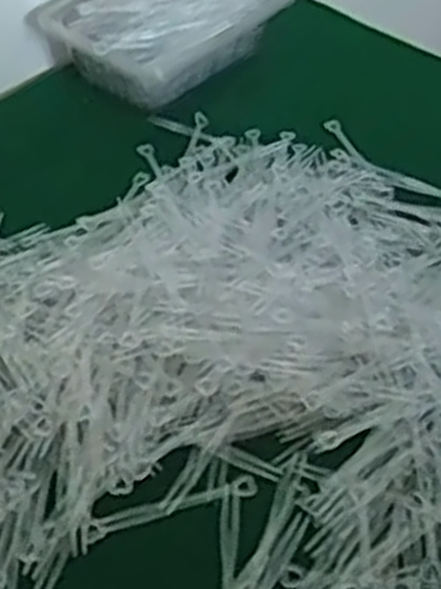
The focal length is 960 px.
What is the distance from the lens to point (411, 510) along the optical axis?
0.499m

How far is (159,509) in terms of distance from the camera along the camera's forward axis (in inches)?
19.78

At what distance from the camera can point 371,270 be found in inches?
22.98

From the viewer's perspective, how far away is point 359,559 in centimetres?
47.9

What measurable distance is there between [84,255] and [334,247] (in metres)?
0.157

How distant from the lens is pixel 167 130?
2.338 feet

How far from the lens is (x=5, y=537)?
1.606ft

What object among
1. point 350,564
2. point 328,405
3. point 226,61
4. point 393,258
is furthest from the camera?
point 226,61

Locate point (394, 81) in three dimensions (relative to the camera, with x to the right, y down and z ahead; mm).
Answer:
(149, -181, 798)

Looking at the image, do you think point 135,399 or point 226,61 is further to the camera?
point 226,61

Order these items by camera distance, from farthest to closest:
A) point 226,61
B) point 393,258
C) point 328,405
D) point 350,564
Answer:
point 226,61 > point 393,258 > point 328,405 > point 350,564

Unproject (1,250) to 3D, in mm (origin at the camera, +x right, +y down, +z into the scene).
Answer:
(-139, -29, 612)

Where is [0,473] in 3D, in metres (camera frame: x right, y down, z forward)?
(-0.113, 0.091, 0.511)

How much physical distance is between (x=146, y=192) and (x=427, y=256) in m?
0.190

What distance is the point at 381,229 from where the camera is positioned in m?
0.627

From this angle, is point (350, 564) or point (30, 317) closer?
point (350, 564)

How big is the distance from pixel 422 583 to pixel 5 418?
0.753ft

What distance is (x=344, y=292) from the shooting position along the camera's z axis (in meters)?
0.569

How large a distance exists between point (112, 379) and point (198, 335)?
0.054 meters

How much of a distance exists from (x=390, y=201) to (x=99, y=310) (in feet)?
0.720

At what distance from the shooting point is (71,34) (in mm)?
705

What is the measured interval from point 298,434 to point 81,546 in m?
0.126

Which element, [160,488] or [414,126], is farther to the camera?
[414,126]
